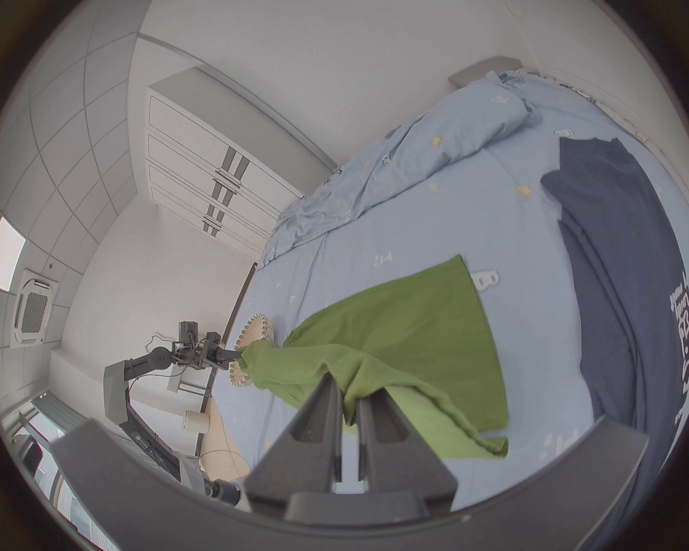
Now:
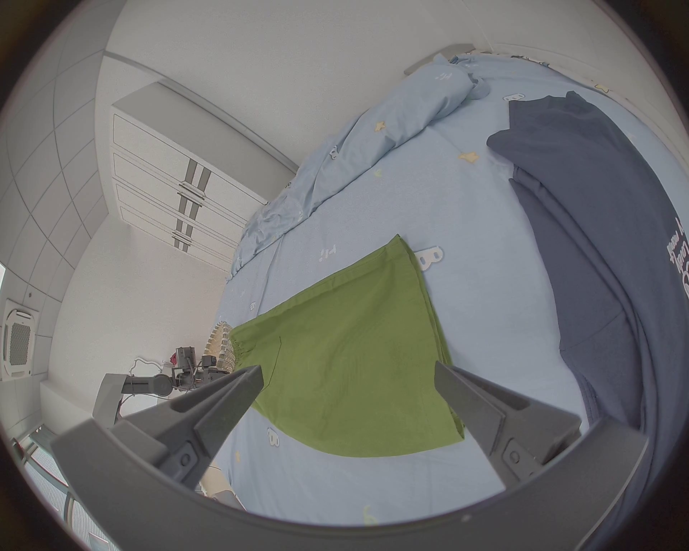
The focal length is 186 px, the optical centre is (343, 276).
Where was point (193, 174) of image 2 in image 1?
[230, 162]
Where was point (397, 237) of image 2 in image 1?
[458, 256]
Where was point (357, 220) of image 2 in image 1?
[414, 232]
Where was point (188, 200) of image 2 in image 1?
[223, 187]
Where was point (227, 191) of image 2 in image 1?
[264, 181]
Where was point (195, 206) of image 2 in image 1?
[229, 193]
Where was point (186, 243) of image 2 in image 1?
[216, 228]
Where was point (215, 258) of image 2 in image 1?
[242, 245]
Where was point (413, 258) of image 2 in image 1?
[472, 278]
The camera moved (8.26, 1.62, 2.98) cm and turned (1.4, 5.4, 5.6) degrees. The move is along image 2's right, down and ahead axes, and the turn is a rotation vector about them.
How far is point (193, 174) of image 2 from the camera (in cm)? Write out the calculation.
In image 1: (230, 162)
Lens distortion: too large to triangulate
Estimated depth ~ 102.1 cm
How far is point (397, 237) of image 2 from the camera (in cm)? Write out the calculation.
In image 1: (458, 256)
Lens distortion: too large to triangulate
Estimated depth ~ 27.3 cm
